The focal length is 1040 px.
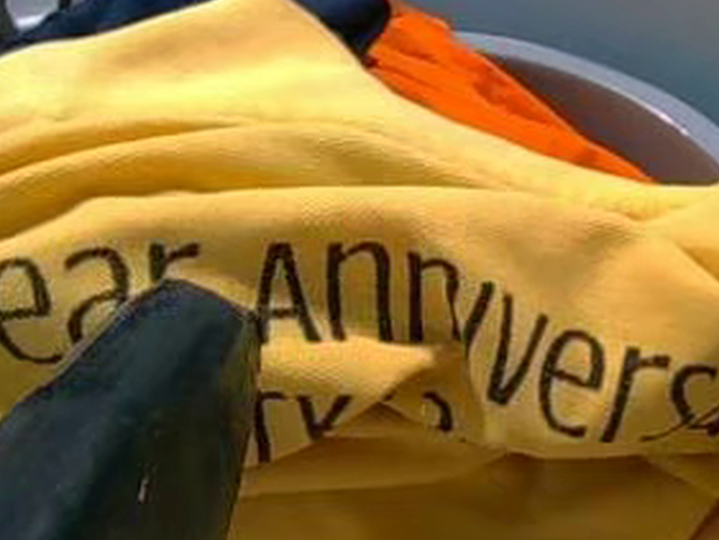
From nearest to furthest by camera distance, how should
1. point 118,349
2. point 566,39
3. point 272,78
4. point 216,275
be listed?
point 118,349 → point 216,275 → point 272,78 → point 566,39

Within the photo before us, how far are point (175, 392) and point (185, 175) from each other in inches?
6.47

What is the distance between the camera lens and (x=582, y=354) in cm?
23.5

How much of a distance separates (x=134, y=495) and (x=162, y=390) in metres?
0.01

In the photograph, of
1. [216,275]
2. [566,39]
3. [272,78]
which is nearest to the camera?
[216,275]

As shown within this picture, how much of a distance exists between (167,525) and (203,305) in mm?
24

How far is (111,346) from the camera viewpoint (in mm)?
88

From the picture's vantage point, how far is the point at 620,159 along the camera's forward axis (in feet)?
1.18

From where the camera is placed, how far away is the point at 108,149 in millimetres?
241

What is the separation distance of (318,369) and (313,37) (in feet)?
0.32

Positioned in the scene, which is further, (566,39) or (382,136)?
(566,39)

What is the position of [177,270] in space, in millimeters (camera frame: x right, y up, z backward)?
(-38, 0, -231)

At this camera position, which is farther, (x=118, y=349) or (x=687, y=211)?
(x=687, y=211)

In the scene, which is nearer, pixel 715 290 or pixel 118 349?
pixel 118 349

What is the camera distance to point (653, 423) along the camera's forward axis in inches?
9.24

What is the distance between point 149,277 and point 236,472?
0.13m

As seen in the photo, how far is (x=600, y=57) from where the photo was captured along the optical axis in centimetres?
40.9

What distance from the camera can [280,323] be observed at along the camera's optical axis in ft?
0.76

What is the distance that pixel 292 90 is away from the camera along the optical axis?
0.865 feet

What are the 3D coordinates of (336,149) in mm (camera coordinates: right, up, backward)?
(-5, 28, -250)

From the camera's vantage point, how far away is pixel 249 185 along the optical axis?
0.25 m

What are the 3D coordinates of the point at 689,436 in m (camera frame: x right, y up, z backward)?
(0.078, -0.040, -0.237)

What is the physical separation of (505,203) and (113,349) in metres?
0.17
